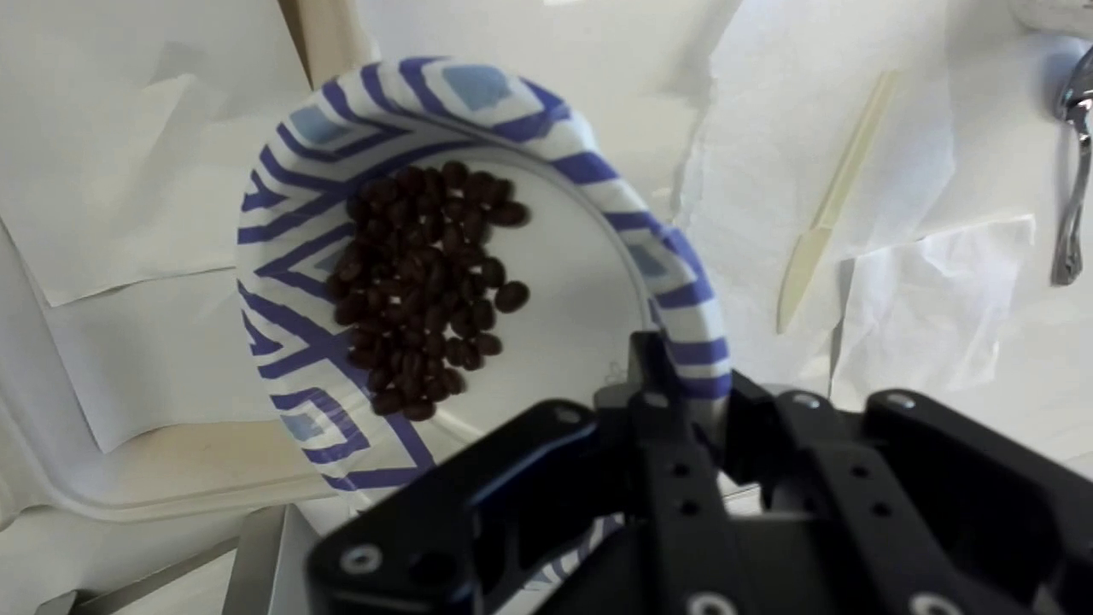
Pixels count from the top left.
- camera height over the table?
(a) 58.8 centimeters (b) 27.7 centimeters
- b
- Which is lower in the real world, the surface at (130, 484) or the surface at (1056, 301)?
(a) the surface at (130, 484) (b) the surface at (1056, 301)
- b
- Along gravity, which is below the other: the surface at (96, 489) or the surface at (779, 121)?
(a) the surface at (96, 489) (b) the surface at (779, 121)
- b
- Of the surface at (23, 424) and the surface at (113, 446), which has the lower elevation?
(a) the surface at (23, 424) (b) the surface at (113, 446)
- b
